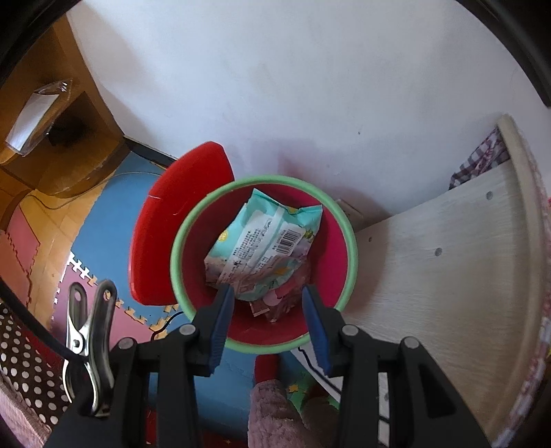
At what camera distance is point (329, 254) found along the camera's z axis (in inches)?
13.68

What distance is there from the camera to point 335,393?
9.94 inches

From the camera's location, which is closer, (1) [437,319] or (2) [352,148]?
(1) [437,319]

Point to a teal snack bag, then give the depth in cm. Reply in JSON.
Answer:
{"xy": [265, 245], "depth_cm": 29.0}

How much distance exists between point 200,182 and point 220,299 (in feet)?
0.874

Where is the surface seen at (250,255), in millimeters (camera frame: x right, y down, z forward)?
(-23, 29, 297)

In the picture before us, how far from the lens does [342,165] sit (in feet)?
1.170

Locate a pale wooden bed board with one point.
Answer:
[448, 276]

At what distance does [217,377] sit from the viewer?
25.69 inches

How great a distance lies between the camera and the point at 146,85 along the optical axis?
1.094 feet

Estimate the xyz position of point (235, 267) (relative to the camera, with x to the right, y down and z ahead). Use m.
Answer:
(-0.046, 0.047, 0.307)

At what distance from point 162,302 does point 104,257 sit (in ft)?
1.963

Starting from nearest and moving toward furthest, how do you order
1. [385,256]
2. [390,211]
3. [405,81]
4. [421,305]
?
[405,81] < [421,305] < [385,256] < [390,211]

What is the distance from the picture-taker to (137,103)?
408 millimetres

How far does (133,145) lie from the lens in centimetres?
68.8

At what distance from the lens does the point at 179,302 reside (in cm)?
24.2

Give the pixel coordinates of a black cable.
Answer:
[166, 324]

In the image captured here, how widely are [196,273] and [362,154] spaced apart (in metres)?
0.328

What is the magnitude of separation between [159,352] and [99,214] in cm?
91.8

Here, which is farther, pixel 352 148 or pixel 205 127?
pixel 205 127
